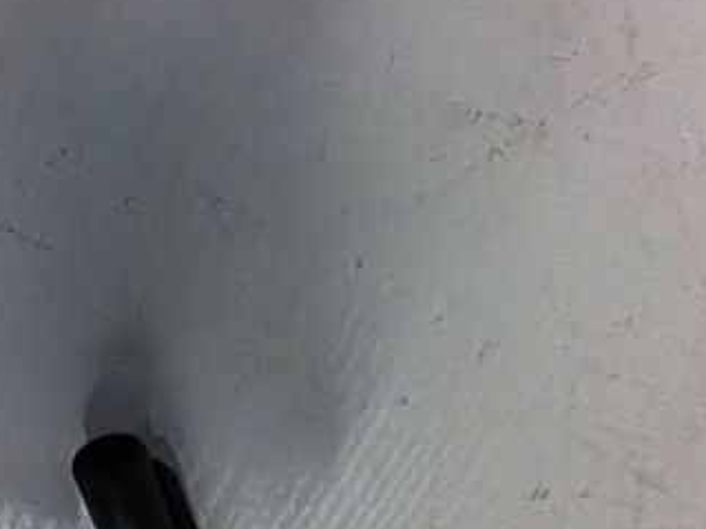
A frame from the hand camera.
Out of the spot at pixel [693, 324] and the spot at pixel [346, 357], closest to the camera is the spot at pixel [346, 357].
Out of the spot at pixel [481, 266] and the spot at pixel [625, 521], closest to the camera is the spot at pixel [481, 266].
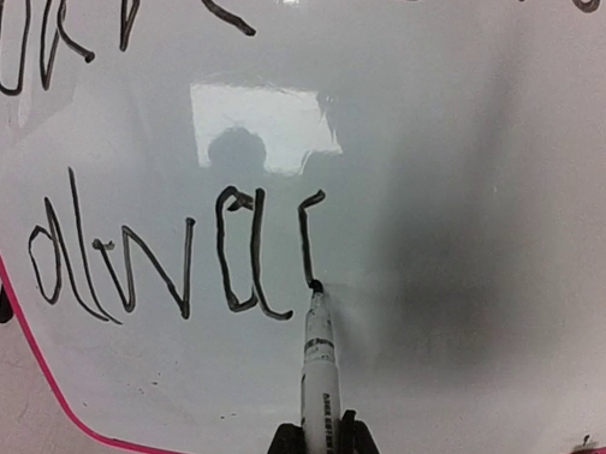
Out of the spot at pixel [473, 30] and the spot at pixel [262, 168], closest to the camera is the spot at pixel [473, 30].
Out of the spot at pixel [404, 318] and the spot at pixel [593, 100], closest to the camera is the spot at pixel [593, 100].
